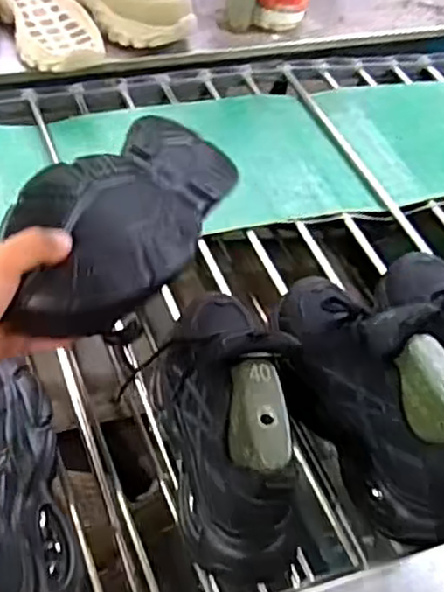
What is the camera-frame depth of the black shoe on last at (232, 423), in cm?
61.7
